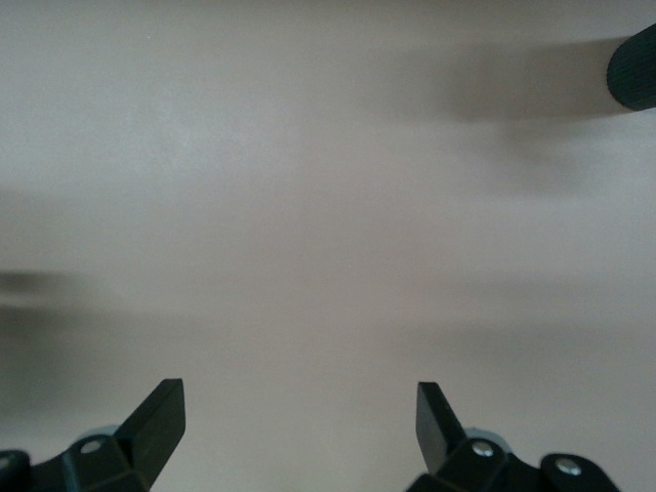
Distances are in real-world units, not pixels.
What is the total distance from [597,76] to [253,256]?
525 mm

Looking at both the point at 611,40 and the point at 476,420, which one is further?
the point at 476,420

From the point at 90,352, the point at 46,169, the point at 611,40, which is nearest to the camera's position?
the point at 611,40

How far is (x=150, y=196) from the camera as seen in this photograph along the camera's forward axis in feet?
1.881

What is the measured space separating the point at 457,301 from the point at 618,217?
0.247 m

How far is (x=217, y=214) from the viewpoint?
22.52 inches

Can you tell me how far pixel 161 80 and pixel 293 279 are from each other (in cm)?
33.5

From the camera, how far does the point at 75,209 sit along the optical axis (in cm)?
58.2

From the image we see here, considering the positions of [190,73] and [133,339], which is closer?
[190,73]

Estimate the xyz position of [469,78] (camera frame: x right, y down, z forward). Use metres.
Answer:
(0.186, -0.226, 0.526)

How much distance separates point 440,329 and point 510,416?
17.7 centimetres

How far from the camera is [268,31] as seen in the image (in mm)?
531

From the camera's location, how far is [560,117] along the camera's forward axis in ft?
1.731

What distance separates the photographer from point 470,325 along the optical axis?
577 millimetres

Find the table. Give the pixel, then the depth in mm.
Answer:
(297, 401), 609 mm

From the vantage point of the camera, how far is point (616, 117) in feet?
1.719

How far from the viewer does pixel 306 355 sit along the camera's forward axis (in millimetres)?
597

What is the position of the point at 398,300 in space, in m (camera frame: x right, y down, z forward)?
(0.098, 0.077, 0.577)
